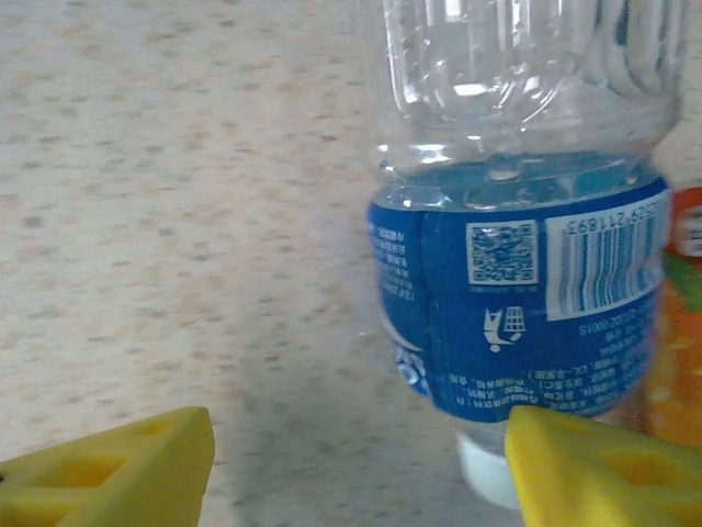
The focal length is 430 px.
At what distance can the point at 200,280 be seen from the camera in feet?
0.41

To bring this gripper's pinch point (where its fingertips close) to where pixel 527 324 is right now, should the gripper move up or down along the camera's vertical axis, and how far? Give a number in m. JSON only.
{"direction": "up", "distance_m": 0.024}

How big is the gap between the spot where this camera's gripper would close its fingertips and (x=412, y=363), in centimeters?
1.8

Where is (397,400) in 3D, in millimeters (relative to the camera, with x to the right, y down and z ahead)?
(14, 42, 136)

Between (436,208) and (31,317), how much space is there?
0.353ft

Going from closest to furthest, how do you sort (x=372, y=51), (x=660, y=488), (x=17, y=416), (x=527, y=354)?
(x=660, y=488) < (x=527, y=354) < (x=17, y=416) < (x=372, y=51)

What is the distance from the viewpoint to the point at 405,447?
0.444ft

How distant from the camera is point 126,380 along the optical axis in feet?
0.38

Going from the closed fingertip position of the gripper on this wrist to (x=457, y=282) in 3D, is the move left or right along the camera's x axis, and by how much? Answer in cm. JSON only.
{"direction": "right", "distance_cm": 1.9}

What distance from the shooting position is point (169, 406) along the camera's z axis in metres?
0.12

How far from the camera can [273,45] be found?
0.13 metres

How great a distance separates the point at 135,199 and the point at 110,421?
6.1 cm

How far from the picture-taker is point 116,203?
119mm

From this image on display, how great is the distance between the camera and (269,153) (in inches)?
5.15

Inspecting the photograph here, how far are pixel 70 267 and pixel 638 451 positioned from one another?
0.442 ft

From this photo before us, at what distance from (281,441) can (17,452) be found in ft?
0.22

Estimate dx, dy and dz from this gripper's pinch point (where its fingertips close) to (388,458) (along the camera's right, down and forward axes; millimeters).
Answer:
(10, 25, 41)

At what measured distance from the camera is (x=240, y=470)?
0.402ft

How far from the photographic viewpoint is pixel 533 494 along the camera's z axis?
0.266 ft

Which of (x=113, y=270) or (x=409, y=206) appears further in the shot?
(x=113, y=270)

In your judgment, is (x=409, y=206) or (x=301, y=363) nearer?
(x=409, y=206)

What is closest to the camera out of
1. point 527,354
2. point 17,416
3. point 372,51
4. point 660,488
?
point 660,488

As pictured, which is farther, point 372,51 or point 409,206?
point 372,51

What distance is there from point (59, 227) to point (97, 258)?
0.041ft

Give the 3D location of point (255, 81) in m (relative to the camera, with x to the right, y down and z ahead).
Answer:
(-0.030, -0.057, 0.131)

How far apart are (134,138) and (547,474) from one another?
13.0 cm

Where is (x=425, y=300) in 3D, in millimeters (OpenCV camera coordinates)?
(15, 7, 87)
